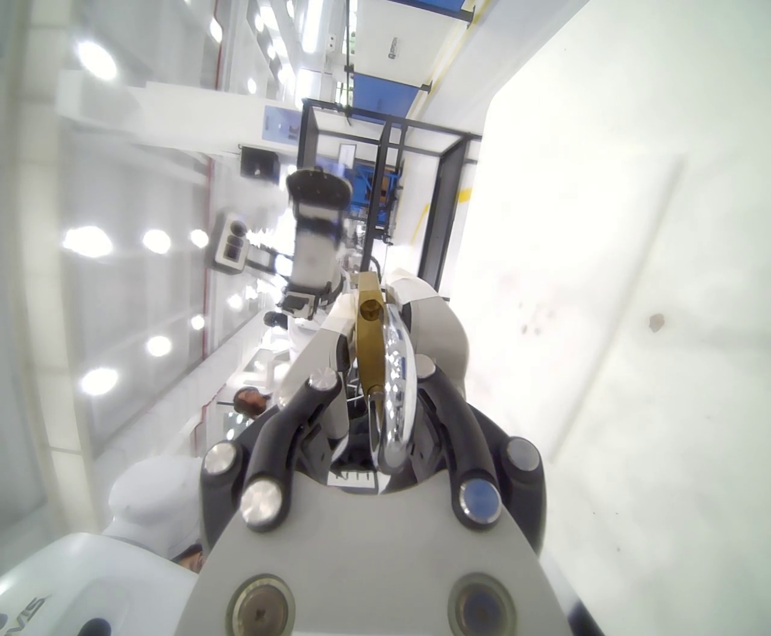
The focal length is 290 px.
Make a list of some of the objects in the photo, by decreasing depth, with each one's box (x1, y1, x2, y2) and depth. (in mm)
blue panel: [353, 73, 419, 117], 4586 mm
blue panel: [263, 106, 302, 146], 3770 mm
black metal frame: [297, 99, 481, 288], 1462 mm

